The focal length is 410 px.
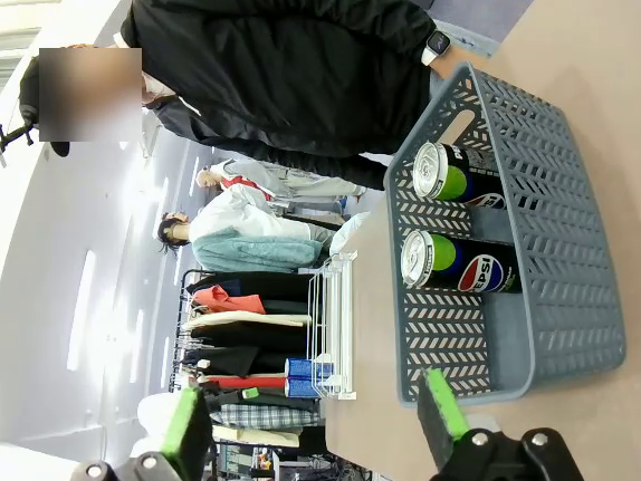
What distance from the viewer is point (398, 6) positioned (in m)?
0.635

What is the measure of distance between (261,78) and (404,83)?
0.284 meters

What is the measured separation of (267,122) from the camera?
2.619 ft

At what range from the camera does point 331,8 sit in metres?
0.648

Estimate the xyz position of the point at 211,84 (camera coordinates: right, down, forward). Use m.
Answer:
(-0.212, -0.307, 0.740)

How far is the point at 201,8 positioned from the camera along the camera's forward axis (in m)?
0.652

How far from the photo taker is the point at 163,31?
0.679m

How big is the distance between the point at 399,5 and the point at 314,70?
8.11 inches

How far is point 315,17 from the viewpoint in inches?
27.10

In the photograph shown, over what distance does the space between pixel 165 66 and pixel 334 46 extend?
1.107ft

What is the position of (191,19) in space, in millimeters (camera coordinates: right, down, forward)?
(-240, -418, 664)

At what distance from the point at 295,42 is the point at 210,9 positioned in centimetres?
17.5

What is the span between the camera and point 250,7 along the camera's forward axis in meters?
0.659

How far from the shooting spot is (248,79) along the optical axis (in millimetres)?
737

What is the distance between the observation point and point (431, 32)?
0.648 meters

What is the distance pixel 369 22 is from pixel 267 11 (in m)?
0.191

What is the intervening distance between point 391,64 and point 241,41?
0.294 metres

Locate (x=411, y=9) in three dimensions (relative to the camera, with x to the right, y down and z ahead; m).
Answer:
(0.163, -0.415, 0.638)
